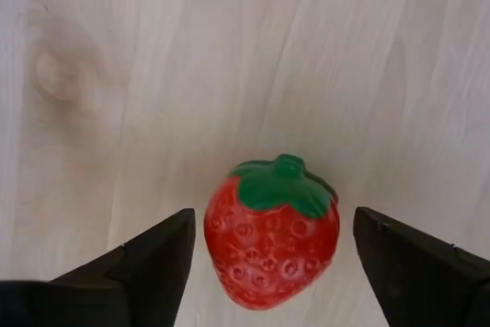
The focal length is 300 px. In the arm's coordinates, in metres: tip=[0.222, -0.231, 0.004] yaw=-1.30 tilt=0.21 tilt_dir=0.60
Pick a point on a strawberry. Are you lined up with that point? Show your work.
Strawberry: pixel (270, 216)
Going straight down, the gripper lands at: (267, 221)
Error right in the image ≈ 0.001 m
Error up in the image ≈ 0.010 m
Image right, in the arm's axes = (cos(yaw), sin(yaw)) = (cos(-1.30), sin(-1.30)) = (0.267, -0.964)
Image up, in the arm's axes = (-sin(yaw), cos(yaw)) = (0.964, 0.267)
Move = error right * image right + error up * image up = 0.001 * (0.267, -0.964) + 0.010 * (0.964, 0.267) = (0.010, 0.002) m
Target = tip + move = (0.222, -0.231) + (0.010, 0.002) = (0.232, -0.229) m
Length of the move = sqrt(0.010^2 + 0.002^2) = 0.010 m
Lined up (within 0.02 m)? 0.010 < 0.02, so yes
